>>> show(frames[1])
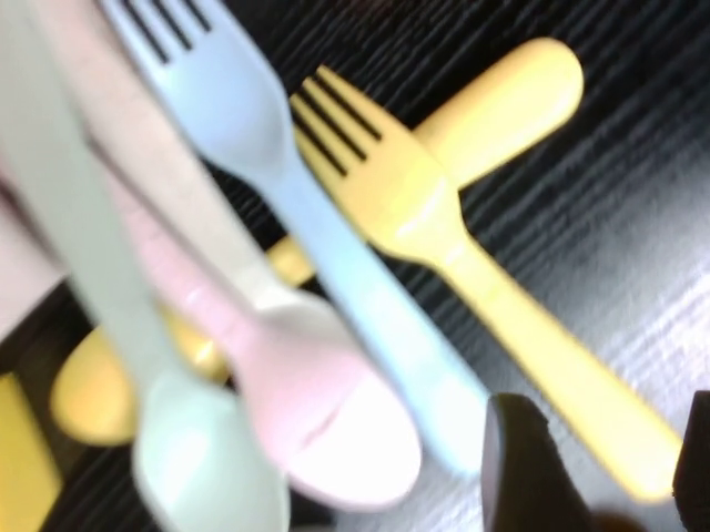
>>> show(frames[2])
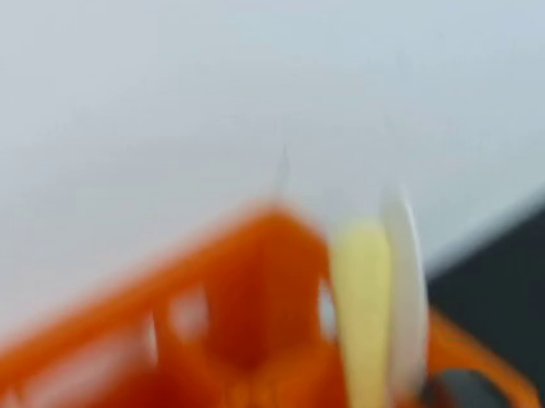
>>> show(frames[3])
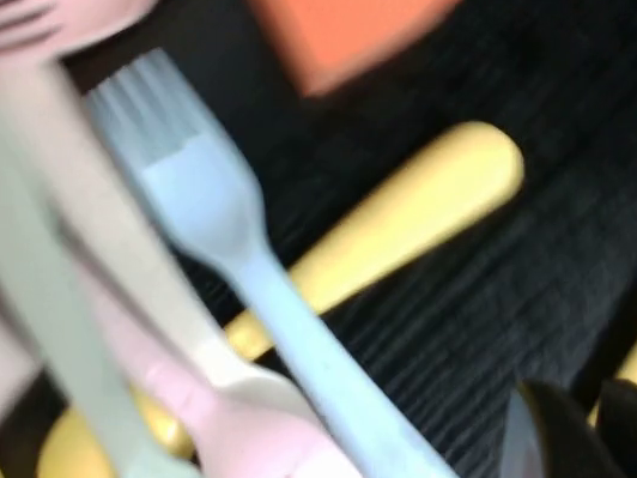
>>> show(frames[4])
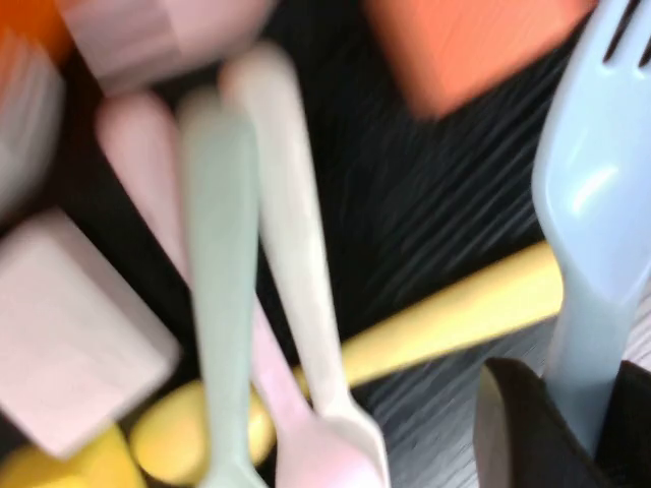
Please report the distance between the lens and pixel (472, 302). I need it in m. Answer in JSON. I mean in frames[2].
{"answer_m": 0.502}
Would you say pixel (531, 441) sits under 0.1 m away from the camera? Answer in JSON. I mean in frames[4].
{"answer": true}
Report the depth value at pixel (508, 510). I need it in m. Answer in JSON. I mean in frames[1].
{"answer_m": 0.076}
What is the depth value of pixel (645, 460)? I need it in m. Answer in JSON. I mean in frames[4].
{"answer_m": 0.097}
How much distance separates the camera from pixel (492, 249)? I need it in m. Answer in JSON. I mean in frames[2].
{"answer_m": 0.534}
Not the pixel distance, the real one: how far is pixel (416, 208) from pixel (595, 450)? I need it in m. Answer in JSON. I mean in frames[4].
{"answer_m": 0.119}
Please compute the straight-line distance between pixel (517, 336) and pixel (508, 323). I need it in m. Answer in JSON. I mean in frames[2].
{"answer_m": 0.010}
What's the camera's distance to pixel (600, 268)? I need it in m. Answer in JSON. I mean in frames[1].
{"answer_m": 0.205}
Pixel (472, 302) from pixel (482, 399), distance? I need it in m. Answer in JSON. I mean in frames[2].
{"answer_m": 0.417}
